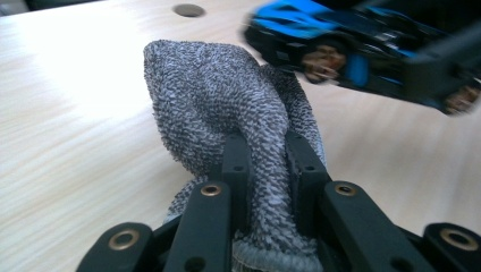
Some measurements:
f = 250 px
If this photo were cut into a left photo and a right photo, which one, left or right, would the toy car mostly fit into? right
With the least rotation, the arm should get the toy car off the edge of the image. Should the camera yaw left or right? left
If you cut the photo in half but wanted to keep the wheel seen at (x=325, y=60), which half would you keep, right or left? right
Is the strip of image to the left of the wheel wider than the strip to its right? yes
